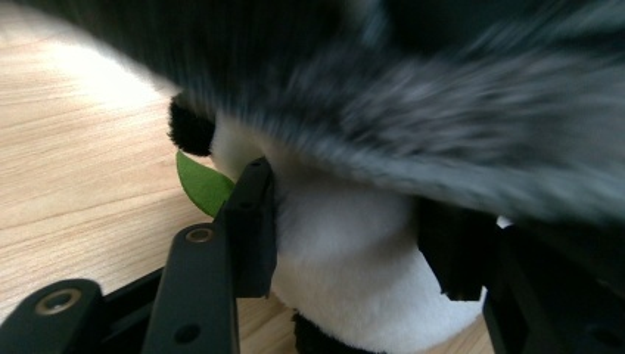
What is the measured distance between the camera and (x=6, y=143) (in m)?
0.153

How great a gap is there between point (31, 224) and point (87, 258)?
0.028 m

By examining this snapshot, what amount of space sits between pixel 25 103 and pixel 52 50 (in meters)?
0.046

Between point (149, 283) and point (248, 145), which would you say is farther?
point (248, 145)

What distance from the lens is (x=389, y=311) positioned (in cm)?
9.2

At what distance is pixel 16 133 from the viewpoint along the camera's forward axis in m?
0.157

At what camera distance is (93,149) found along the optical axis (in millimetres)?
165

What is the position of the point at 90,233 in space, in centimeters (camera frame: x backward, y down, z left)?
(-14.2, 2.5, 9.9)

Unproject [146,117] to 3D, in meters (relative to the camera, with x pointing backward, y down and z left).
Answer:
(-0.187, -0.035, 0.098)

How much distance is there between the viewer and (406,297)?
3.62 inches

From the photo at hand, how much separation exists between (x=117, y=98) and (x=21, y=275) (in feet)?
0.349

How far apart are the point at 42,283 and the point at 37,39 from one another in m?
0.157

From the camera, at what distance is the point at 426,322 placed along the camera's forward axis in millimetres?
96

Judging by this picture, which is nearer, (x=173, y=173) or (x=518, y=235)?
(x=518, y=235)

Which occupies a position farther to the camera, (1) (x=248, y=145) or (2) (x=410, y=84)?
(1) (x=248, y=145)

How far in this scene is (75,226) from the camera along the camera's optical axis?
142 mm

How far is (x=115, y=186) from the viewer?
0.518 ft

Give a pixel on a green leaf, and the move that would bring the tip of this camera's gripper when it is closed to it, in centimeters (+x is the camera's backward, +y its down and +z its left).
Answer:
[201,183], offset (-1.1, 0.0, 5.2)
